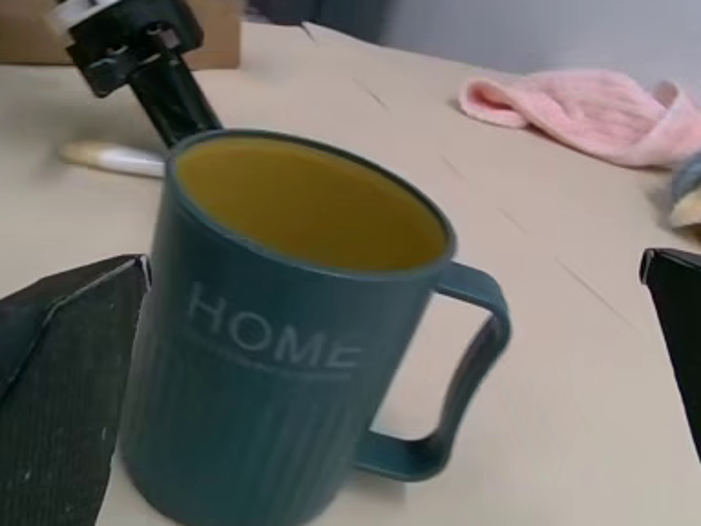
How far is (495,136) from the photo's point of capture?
65.2 cm

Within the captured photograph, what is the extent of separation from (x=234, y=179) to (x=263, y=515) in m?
0.095

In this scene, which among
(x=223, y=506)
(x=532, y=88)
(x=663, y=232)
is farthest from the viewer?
(x=532, y=88)

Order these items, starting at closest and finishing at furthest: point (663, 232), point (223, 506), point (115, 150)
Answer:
point (223, 506) → point (115, 150) → point (663, 232)

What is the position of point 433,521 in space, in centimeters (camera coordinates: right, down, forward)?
(2.7, 8.3, 23.6)

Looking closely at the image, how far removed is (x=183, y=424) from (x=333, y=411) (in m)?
0.039

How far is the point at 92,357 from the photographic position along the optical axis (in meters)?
0.083

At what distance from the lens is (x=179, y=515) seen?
20.6 cm

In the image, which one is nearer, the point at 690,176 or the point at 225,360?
the point at 225,360

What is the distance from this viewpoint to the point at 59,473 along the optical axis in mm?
74

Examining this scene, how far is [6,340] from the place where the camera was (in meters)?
0.070

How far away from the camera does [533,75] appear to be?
2.443 ft

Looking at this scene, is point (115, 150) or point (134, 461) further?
point (115, 150)

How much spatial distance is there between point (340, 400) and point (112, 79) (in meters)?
0.218

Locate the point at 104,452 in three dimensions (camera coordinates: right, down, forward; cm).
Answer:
(-2.9, 2.2, 8.7)

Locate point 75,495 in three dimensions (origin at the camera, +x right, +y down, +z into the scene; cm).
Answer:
(-2.9, 2.5, 7.8)

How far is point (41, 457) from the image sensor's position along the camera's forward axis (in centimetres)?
7.0

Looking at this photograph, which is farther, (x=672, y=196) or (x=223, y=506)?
(x=672, y=196)

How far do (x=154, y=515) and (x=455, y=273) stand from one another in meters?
0.110

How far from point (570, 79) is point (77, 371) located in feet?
2.383

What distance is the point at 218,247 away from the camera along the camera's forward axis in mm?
161

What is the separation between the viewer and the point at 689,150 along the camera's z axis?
71.5 cm

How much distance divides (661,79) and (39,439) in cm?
86.7
